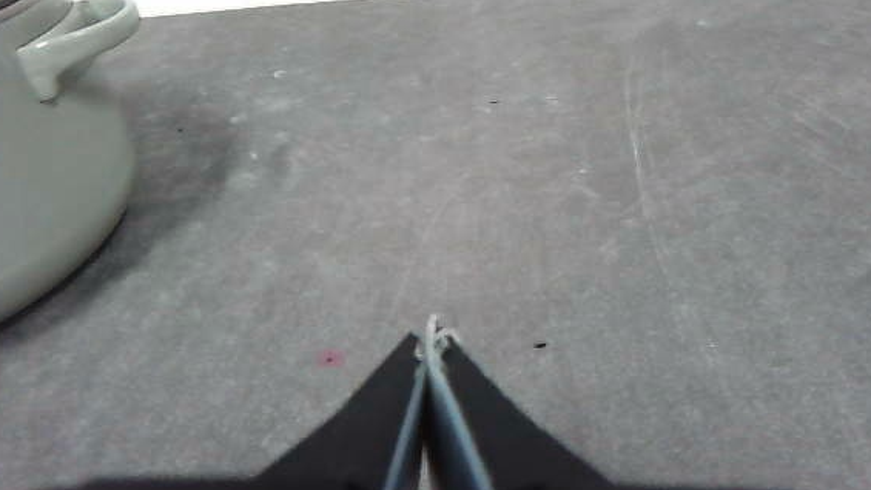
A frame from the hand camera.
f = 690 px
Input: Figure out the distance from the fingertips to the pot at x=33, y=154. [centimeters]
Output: approx. 24.4 cm
